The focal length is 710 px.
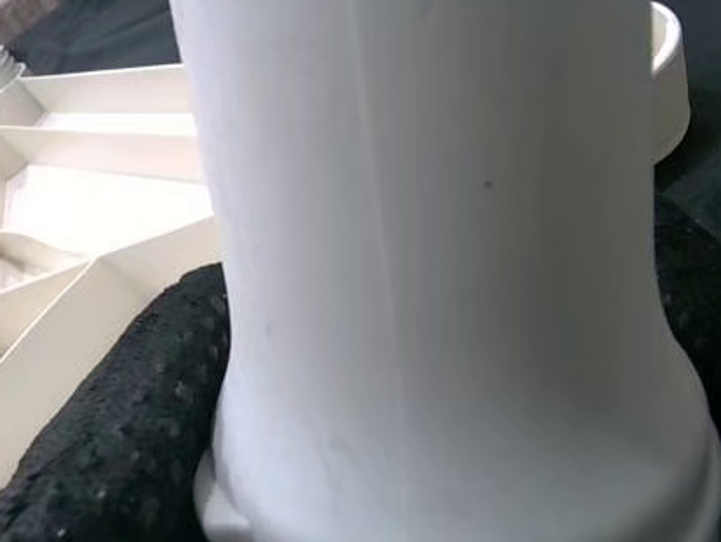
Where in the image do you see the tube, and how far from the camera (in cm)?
(417, 152), 5.6 cm

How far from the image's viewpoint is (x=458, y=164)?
0.056 m

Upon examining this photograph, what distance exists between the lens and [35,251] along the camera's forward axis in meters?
0.348

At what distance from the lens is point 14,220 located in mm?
412

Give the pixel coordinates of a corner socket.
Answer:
[669, 67]

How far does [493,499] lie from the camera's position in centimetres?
5.5

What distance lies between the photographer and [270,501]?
0.061m

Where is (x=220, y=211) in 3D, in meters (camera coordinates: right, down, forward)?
(-0.012, -0.005, 0.062)

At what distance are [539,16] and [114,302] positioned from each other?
0.855 feet

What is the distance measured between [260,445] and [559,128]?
0.036m

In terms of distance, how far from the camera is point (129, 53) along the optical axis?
52.6cm

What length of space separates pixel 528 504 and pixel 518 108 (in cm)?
3.1

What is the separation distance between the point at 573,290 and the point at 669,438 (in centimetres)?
1.5

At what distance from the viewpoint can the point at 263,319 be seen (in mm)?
59

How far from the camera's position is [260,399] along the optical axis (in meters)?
0.062

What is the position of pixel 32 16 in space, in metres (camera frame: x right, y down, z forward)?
(-0.506, -0.392, 1.077)
